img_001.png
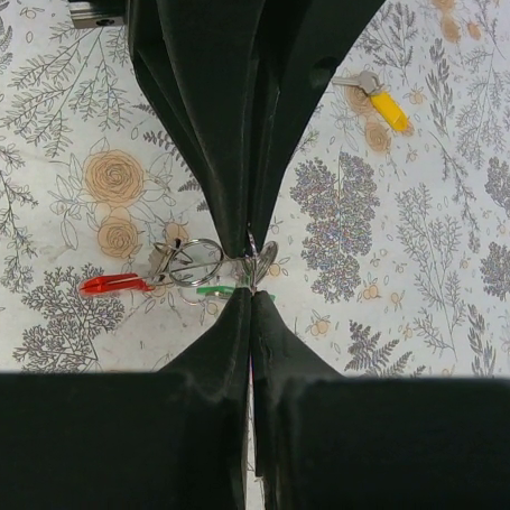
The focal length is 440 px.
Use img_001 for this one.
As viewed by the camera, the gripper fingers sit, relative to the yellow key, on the left.
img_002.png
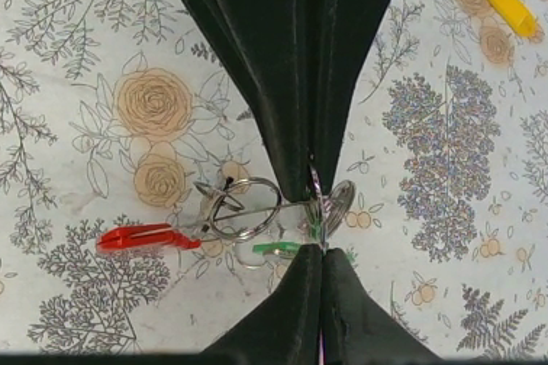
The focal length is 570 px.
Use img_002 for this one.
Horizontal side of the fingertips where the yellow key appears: right
